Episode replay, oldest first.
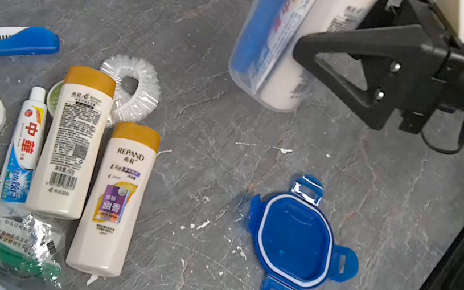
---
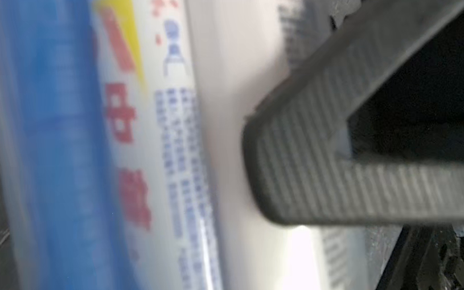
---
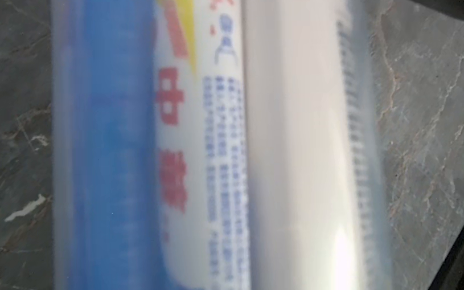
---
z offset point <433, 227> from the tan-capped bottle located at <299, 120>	19 centimeters
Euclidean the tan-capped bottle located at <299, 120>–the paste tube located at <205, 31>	2 centimeters
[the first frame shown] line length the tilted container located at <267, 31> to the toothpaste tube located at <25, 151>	21 centimeters
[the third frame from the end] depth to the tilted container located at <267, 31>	26 centimeters
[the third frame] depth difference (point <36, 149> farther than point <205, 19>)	8 centimeters
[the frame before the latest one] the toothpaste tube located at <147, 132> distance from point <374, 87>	4 centimeters
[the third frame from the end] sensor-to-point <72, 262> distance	29 centimeters
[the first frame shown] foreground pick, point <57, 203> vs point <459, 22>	point <459, 22>
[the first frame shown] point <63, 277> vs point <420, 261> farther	point <420, 261>
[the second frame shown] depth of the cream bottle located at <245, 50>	6 centimeters
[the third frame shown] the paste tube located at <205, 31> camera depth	6 centimeters
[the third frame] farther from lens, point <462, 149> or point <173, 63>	point <462, 149>
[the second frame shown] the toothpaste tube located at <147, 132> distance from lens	6 centimeters
